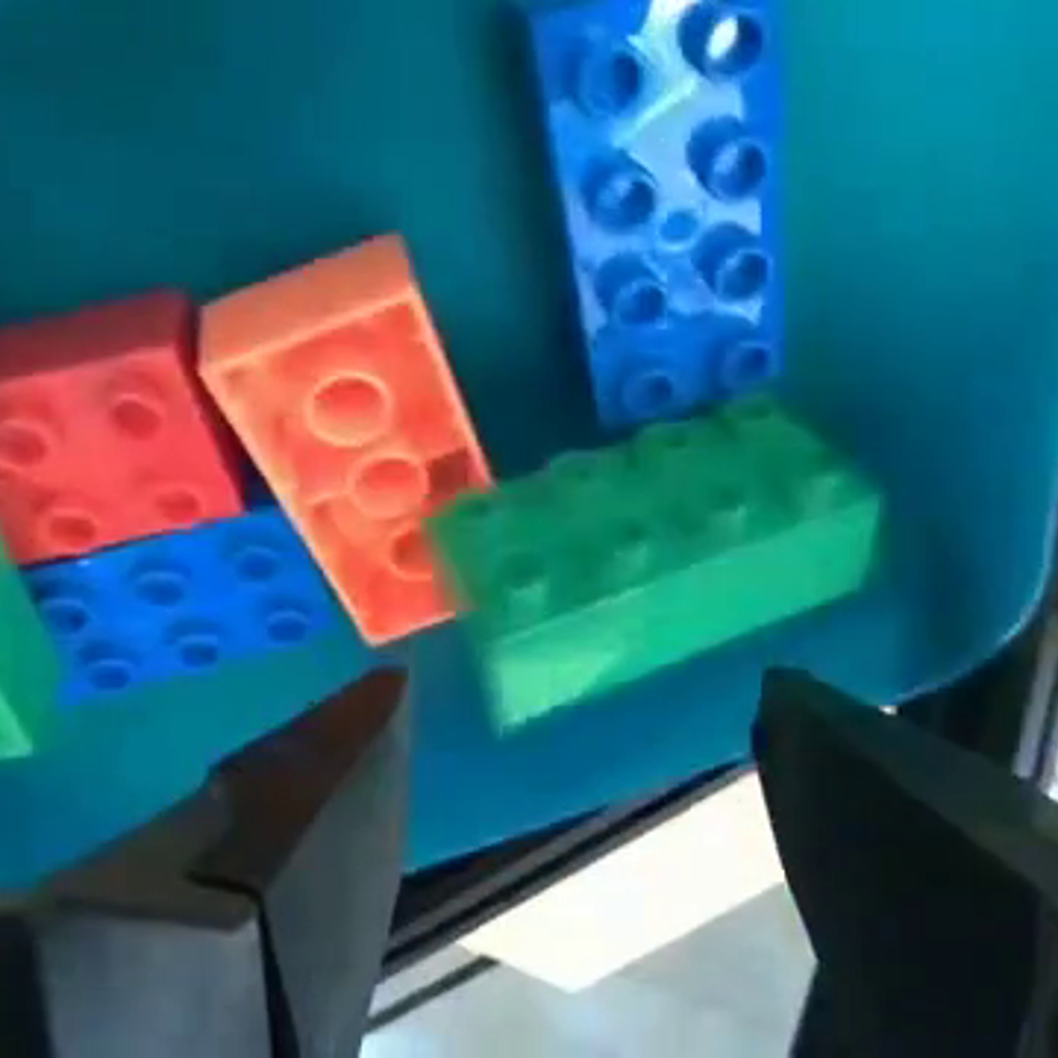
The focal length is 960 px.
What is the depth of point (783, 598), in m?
0.139
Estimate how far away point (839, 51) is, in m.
0.125
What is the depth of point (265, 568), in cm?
16.2
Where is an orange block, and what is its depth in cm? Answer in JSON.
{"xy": [321, 368], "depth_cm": 13.3}
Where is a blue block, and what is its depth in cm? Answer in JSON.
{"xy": [656, 72], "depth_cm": 11.6}
